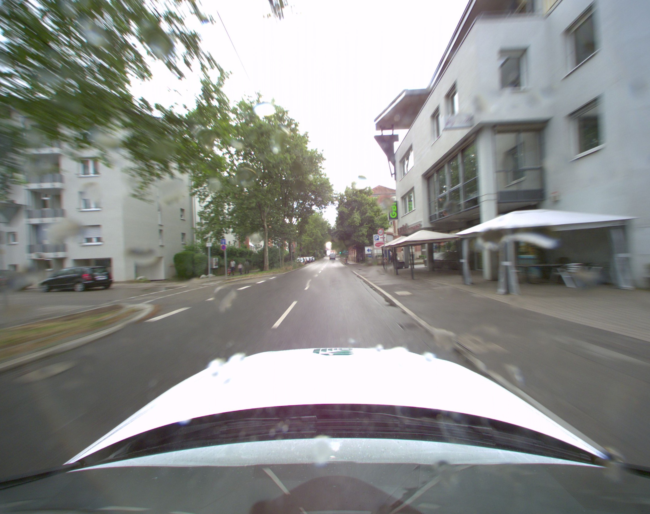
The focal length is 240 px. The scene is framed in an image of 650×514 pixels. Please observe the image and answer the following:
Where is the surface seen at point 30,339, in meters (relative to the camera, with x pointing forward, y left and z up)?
(4.15, 5.10, -1.42)

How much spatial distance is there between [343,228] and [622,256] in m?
32.8

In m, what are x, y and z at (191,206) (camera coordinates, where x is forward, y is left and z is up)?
(30.39, 17.28, 6.06)

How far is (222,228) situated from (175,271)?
6.40 metres

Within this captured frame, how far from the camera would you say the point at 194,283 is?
1723 centimetres

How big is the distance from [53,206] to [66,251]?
5.08m

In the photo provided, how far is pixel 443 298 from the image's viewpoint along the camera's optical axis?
7796mm

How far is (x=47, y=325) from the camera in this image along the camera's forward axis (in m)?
4.81

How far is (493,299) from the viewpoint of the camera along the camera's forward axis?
7.08 metres

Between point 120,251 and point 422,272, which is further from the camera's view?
point 120,251

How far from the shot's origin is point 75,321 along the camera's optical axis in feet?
17.7

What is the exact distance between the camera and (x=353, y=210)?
42.1 m

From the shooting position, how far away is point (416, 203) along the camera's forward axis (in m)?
17.9

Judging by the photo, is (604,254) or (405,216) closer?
(604,254)

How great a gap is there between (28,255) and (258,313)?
24710mm

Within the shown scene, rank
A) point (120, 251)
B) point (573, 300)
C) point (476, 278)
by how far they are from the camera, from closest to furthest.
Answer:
point (573, 300)
point (476, 278)
point (120, 251)

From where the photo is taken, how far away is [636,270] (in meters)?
7.52

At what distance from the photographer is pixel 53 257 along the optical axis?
18861 millimetres

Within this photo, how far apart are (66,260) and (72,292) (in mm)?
6618

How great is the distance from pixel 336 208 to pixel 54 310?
36.1 metres

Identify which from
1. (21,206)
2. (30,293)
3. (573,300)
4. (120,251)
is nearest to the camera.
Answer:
(573,300)

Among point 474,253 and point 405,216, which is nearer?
point 474,253

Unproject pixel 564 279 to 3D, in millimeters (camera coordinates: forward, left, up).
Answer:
(9266, -8940, -915)
